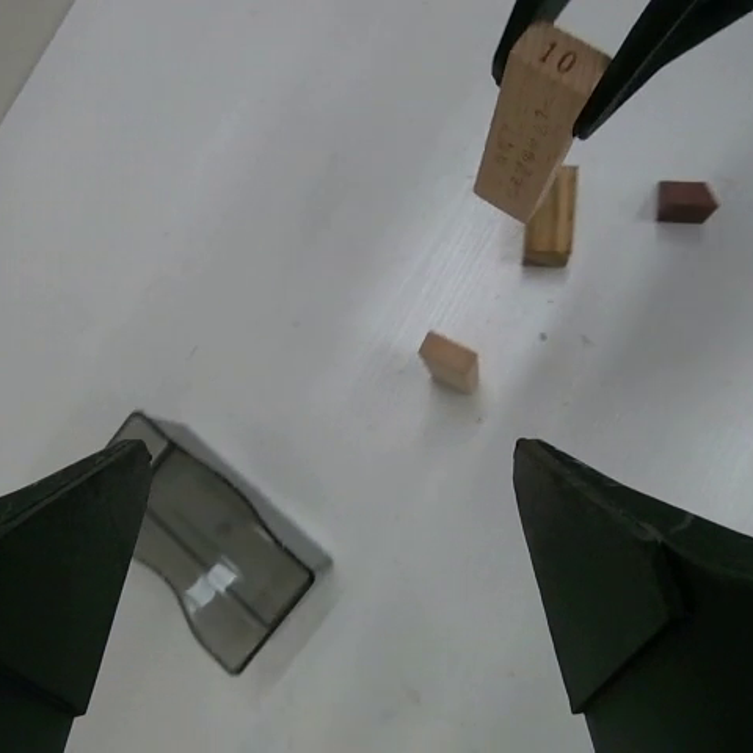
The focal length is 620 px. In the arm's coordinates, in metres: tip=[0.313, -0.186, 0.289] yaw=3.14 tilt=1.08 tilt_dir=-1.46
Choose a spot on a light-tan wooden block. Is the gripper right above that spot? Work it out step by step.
Light-tan wooden block: at (554, 69)
Spot straight below the gripper: (431, 478)
Gap right in the image ≈ 0.061 m
Gap up in the image ≈ 0.101 m
Image right, in the arm's axes = (cos(yaw), sin(yaw)) = (cos(3.14), sin(3.14)) = (-1.000, 0.002)
Image up, in the arm's axes = (-sin(yaw), cos(yaw)) = (-0.002, -1.000)
Move = gap right × image right + gap up × image up = 0.061 × (-1.000, 0.002) + 0.101 × (-0.002, -1.000) = (-0.061, -0.101) m
New position = tip + move = (0.313, -0.186) + (-0.061, -0.101) = (0.252, -0.287) m
Distance to move = √((-0.061)² + (-0.101)²) = 0.118 m
Lined up (within 0.02 m)? 0.118 ≥ 0.02, so no
